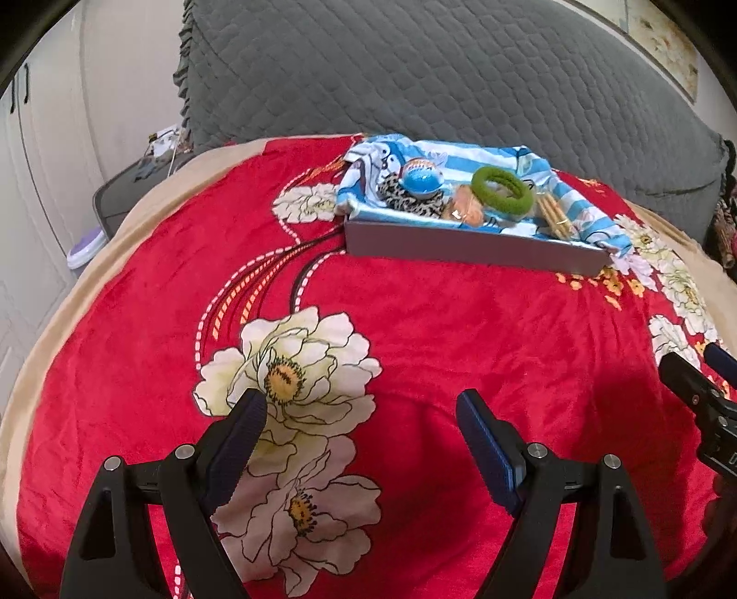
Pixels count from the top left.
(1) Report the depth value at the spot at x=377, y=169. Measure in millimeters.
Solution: 328 millimeters
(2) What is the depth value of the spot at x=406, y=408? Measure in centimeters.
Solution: 16.8 centimeters
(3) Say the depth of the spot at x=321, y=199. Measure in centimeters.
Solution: 31.1 centimeters
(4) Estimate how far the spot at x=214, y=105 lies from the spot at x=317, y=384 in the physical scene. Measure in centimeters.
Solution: 76.7 centimeters
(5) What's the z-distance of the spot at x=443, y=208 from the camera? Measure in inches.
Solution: 11.5 inches
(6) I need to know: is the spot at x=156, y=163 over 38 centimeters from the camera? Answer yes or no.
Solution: yes
